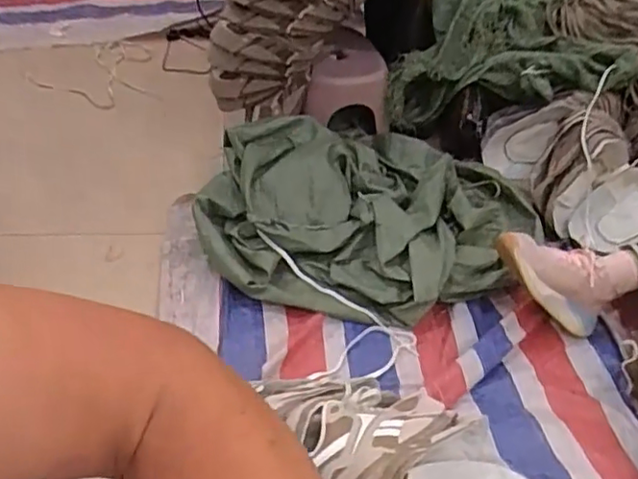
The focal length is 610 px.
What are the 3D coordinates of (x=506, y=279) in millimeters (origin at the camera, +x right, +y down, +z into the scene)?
(343, 74, 1125)

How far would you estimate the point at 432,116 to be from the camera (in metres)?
1.487

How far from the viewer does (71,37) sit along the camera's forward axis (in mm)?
1695

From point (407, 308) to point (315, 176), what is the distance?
32.9 centimetres

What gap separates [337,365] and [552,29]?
1076mm

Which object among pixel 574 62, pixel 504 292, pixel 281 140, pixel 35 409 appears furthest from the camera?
pixel 574 62

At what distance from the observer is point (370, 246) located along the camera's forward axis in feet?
3.720

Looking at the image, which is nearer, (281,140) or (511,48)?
(281,140)

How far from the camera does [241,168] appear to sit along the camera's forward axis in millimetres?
1224

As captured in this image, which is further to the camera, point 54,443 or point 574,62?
point 574,62

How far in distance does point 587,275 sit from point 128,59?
1.343m

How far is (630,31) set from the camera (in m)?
1.552

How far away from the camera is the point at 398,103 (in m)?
1.393

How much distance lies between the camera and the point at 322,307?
3.506 feet

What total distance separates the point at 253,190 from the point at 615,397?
0.731 m

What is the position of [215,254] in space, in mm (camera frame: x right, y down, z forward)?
(-189, 28, 1109)

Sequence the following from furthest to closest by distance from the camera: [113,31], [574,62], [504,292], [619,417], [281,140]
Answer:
1. [113,31]
2. [574,62]
3. [281,140]
4. [504,292]
5. [619,417]

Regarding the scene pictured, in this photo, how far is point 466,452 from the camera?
902 millimetres

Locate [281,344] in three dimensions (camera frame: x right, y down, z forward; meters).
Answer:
(-0.064, 0.175, 1.012)

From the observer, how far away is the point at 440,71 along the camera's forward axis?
4.745 ft

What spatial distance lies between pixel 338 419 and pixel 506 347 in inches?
16.25

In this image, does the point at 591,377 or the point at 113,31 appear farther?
the point at 113,31
